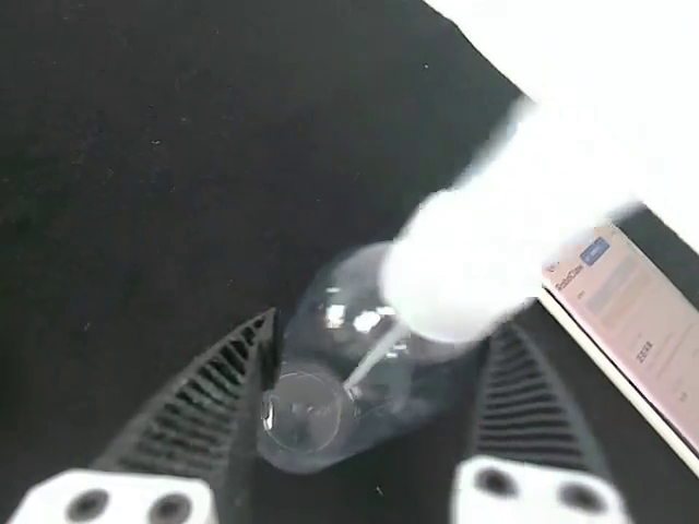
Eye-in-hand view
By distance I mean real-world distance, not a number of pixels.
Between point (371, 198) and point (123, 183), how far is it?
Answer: 0.11 meters
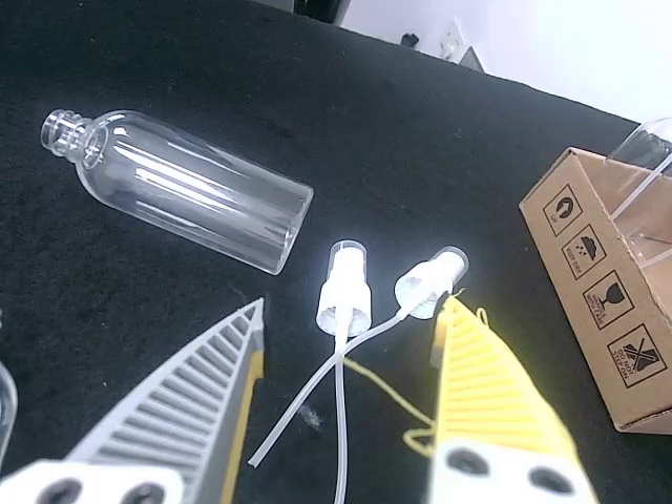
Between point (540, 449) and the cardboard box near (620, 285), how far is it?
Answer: 0.20 meters
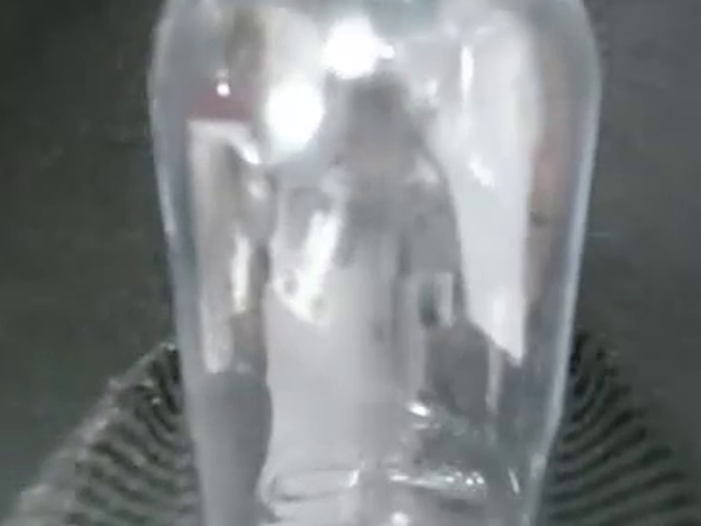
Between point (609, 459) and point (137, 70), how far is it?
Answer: 0.09 meters
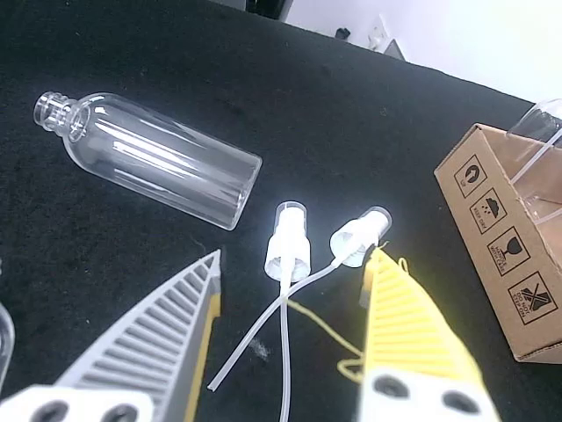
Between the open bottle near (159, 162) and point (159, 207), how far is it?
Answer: 0.03 meters
